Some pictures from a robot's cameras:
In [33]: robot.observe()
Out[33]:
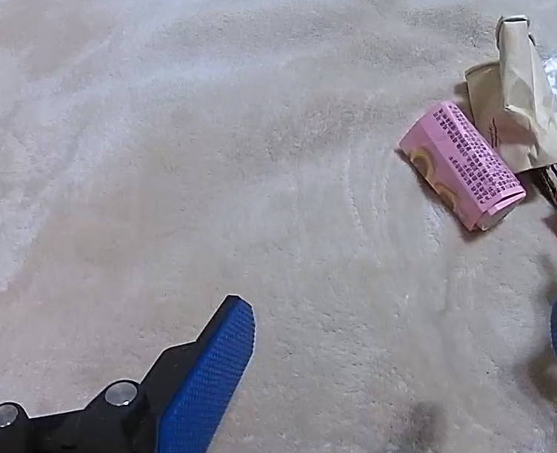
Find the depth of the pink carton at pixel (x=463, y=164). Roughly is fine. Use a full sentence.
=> The depth of the pink carton at pixel (x=463, y=164) is 8 in.
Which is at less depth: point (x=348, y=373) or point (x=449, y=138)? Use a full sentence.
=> Of the two, point (x=348, y=373) and point (x=449, y=138), the one nearest the camera is point (x=348, y=373).
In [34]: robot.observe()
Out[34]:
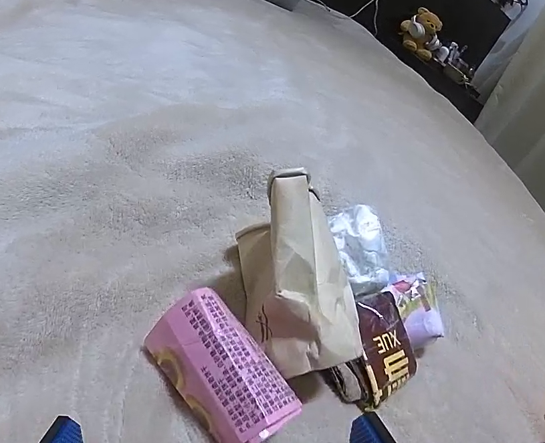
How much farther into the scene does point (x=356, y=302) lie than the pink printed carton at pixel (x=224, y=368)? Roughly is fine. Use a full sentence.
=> Point (x=356, y=302) is farther from the camera than the pink printed carton at pixel (x=224, y=368) by 3 in.
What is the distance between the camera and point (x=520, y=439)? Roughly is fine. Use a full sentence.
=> Point (x=520, y=439) lies at roughly 9 in from the camera.
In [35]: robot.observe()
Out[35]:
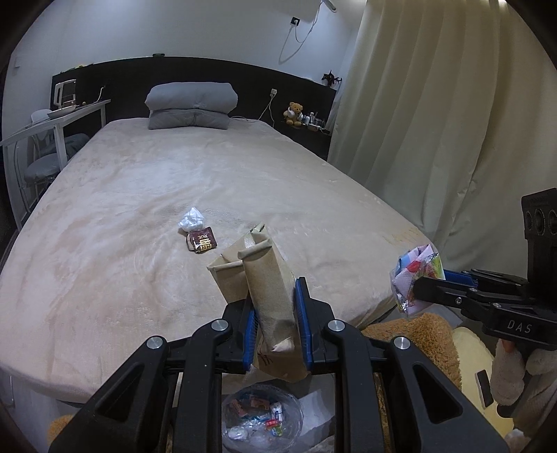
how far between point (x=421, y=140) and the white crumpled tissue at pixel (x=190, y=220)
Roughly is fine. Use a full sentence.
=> The estimated distance from the white crumpled tissue at pixel (x=190, y=220) to point (x=421, y=140) is 57 in.
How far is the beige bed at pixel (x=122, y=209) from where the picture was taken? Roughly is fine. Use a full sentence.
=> The depth of the beige bed at pixel (x=122, y=209) is 18 in.
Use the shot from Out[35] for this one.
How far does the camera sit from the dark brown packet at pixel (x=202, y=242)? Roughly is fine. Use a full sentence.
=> From the lens, the dark brown packet at pixel (x=202, y=242) is about 17 in away.
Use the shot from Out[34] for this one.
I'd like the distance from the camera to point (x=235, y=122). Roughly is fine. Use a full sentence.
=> The picture puts point (x=235, y=122) at a depth of 12 in.
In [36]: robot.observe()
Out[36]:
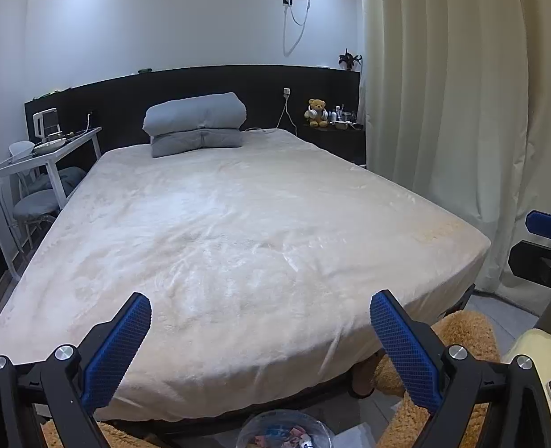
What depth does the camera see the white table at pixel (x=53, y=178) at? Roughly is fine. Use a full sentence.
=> The estimated depth of the white table at pixel (x=53, y=178) from the camera is 39 in.
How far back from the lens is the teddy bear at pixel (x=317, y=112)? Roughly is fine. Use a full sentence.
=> The distance from the camera to the teddy bear at pixel (x=317, y=112) is 89 in.
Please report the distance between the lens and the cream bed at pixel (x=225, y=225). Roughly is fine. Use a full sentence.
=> In camera coordinates, the cream bed at pixel (x=225, y=225) has a depth of 31 in.
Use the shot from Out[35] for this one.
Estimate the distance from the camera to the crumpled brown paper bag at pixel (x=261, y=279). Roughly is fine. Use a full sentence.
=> The camera's distance to the crumpled brown paper bag at pixel (x=261, y=279) comes out to 3 in.
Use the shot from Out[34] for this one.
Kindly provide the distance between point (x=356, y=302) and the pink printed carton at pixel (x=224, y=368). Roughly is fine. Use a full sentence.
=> Between point (x=356, y=302) and the pink printed carton at pixel (x=224, y=368), the distance is 4 in.
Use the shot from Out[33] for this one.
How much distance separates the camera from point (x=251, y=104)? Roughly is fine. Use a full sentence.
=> The range from the camera to point (x=251, y=104) is 8 in.
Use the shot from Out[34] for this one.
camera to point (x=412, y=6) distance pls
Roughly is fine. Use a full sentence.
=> The distance from the camera to point (x=412, y=6) is 69 in.
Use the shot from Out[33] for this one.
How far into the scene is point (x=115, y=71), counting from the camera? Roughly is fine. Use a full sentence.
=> Point (x=115, y=71) sits 8 in from the camera.
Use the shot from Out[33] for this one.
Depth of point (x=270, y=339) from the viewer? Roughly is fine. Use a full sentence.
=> Looking through the camera, point (x=270, y=339) is about 6 in away.
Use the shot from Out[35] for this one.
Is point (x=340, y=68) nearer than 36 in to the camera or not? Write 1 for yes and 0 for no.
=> 0
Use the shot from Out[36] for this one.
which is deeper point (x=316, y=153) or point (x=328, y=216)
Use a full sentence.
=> Between point (x=328, y=216) and point (x=316, y=153), the one that lies farther from the camera is point (x=316, y=153).
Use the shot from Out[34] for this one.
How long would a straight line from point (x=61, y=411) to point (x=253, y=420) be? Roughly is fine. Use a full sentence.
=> A straight line from point (x=61, y=411) to point (x=253, y=420) would be 3 in long.
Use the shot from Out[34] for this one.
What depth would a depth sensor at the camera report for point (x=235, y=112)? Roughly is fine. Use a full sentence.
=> The distance from the camera to point (x=235, y=112) is 13 in.
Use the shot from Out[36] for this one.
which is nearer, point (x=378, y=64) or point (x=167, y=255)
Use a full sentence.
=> Between point (x=378, y=64) and point (x=167, y=255), the one more in the foreground is point (x=167, y=255).
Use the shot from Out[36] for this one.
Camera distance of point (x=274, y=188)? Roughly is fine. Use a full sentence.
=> Looking through the camera, point (x=274, y=188) is about 42 in away.
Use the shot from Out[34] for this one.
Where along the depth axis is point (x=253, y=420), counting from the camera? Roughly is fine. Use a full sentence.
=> The camera is separated from point (x=253, y=420) by 5 in.
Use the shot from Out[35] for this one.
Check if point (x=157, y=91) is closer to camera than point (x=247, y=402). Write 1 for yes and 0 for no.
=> 0
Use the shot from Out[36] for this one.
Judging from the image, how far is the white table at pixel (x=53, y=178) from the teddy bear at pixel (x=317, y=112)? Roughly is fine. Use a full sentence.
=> From the white table at pixel (x=53, y=178) to the teddy bear at pixel (x=317, y=112) it is 81 in.
